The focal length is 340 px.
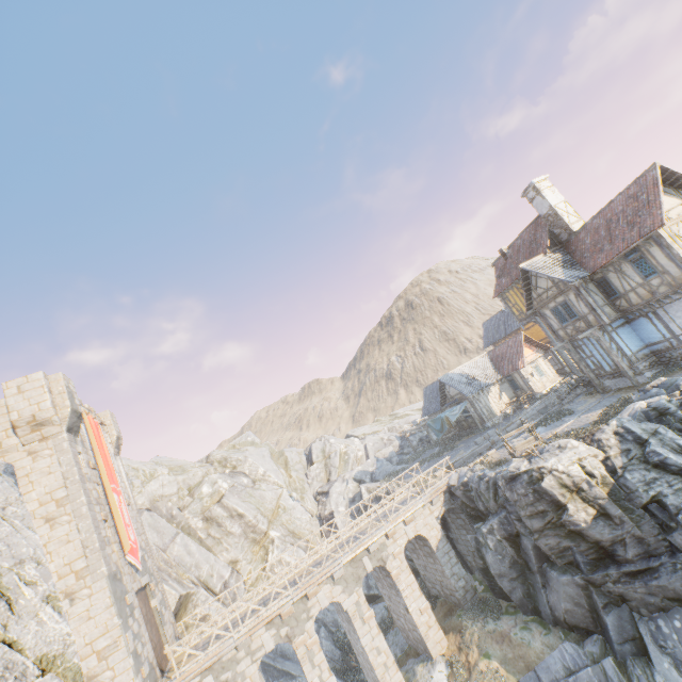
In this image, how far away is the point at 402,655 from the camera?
20.4 metres

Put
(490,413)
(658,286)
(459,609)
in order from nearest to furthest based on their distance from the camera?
(658,286), (459,609), (490,413)

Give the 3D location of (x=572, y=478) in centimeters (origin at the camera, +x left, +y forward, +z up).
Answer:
(-1005, 1479, -598)

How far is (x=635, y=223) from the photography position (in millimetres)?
18188

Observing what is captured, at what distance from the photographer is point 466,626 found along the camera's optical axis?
18.4 m

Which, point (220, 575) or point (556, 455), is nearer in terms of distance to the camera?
point (556, 455)

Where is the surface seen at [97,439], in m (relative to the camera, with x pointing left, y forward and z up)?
(13.50, 18.91, -5.47)

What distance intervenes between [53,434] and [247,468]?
84.4 feet

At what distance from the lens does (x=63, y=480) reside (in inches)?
585

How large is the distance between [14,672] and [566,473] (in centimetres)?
1842

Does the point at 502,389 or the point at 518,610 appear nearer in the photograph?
the point at 518,610

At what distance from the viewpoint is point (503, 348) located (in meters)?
36.7

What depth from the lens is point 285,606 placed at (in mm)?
16984

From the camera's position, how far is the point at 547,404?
3055 centimetres

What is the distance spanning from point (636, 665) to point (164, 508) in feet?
105

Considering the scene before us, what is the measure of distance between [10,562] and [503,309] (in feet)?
146

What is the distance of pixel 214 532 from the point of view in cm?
3095

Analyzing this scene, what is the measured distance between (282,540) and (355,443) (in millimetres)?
15629

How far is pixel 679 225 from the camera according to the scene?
17.4m

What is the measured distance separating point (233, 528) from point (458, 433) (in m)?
24.4

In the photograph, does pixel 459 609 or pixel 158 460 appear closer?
pixel 459 609

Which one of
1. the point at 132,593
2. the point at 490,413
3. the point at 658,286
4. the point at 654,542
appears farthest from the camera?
the point at 490,413

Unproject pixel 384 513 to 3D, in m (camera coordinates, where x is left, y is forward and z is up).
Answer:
(-2.92, 23.06, -11.64)
